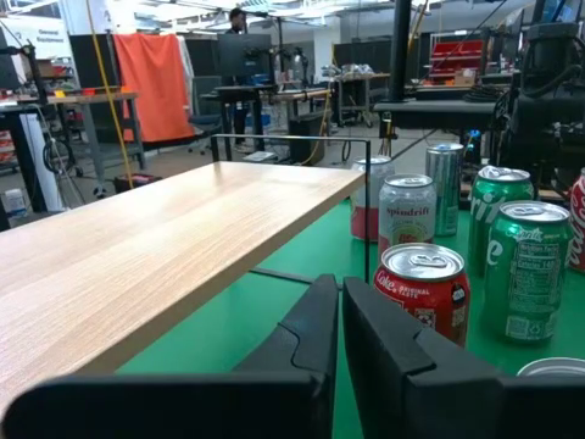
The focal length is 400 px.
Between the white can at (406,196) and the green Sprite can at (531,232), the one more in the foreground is the green Sprite can.
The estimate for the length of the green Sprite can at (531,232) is 125 mm.
